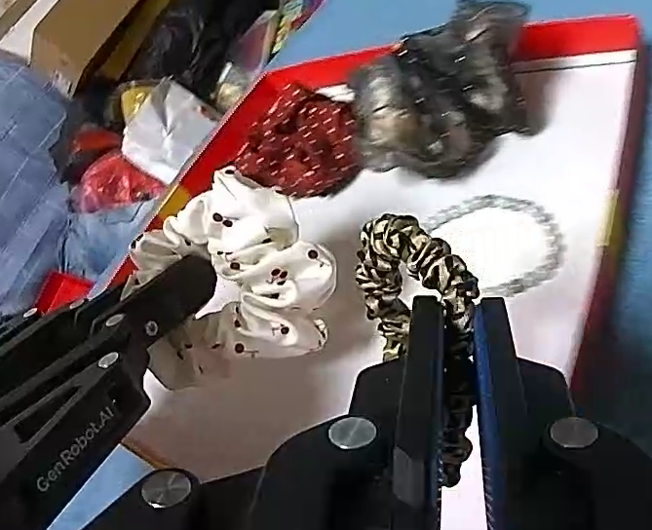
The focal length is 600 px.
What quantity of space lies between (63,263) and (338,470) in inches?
46.65

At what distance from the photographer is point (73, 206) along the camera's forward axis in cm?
114.5

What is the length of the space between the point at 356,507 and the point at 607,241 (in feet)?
0.507

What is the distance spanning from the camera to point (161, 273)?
0.214m

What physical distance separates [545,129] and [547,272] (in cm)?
8.2

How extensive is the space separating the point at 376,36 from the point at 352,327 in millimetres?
262

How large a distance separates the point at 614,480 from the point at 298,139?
274mm

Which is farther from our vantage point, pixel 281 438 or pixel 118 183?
pixel 118 183

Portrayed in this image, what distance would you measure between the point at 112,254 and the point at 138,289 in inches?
34.45

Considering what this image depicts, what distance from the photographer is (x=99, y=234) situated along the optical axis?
1.032 meters

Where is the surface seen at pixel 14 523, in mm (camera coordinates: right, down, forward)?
(-83, 69, 130)

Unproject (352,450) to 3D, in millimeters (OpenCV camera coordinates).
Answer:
(3, 25, 79)

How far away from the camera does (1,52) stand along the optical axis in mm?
1191

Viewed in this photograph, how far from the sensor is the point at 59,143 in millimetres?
1177

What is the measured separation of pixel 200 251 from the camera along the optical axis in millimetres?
221

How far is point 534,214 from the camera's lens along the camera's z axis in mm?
240

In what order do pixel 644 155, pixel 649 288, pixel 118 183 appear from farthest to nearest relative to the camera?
pixel 118 183, pixel 644 155, pixel 649 288

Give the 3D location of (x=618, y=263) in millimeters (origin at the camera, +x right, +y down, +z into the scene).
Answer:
(111, 2, 211)

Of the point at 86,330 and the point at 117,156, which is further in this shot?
the point at 117,156

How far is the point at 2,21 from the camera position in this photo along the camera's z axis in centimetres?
126.9

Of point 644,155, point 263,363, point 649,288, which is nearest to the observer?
point 649,288

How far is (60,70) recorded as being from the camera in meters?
1.060

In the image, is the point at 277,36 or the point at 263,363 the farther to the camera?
the point at 277,36
